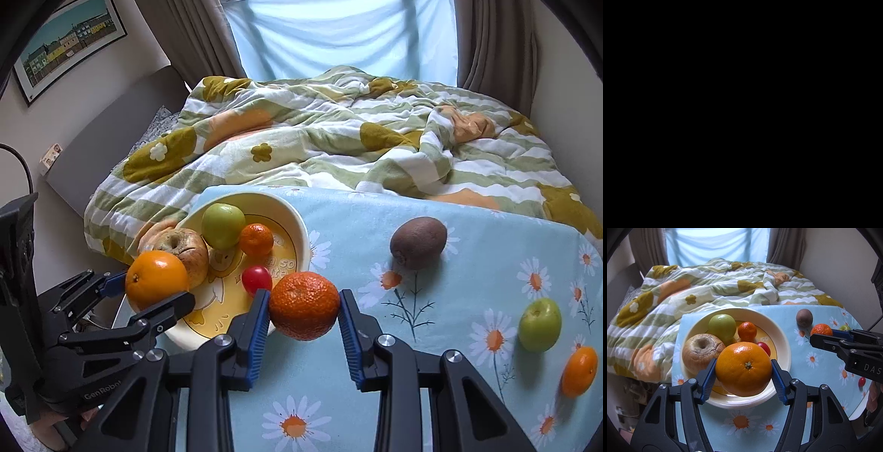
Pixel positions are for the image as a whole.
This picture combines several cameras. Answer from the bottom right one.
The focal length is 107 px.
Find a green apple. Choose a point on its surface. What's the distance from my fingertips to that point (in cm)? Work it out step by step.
Where the fingertips would meet: at (743, 361), depth ≈ 13.1 cm
Green apple: at (722, 327), depth ≈ 18.5 cm
Forward = object depth − fingertip depth = 18.5 − 13.1 = 5.4 cm
Right of the fingertips ≈ -3.8 cm
Down from the fingertips ≈ -4.6 cm
Total distance = √(forward² + right² + down²) = √(5.4² + (-3.8)² + (-4.6)²) = 8.0 cm
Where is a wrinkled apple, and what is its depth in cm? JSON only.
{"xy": [700, 351], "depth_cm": 13.7}
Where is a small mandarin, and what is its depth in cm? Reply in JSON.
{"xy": [746, 331], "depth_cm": 19.7}
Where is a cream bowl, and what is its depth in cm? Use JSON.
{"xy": [782, 335], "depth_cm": 19.9}
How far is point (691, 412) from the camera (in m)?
0.043
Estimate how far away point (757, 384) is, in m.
0.085
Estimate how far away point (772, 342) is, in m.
0.219
